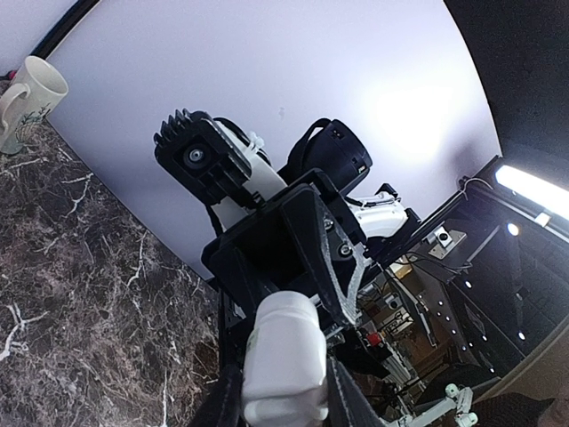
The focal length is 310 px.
How much farther from the camera is the surface at [428, 170] than the surface at [252, 366] in mm? Digits only. -> 686
The surface at [11, 237] from the surface at [252, 366], distance in mm? Digits only. -> 391
Range to the surface at [448, 237] in mm? Digits only. -> 828
Find which of the surface at [325, 189] and the surface at [310, 84] lies farther from the camera. -> surface at [310, 84]
Which is nearer to the camera, would you say: the surface at [234, 189] or the surface at [11, 237]? -> surface at [234, 189]
How far does the surface at [310, 84] sit from the surface at [234, 189] in mm? Digits only. -> 545
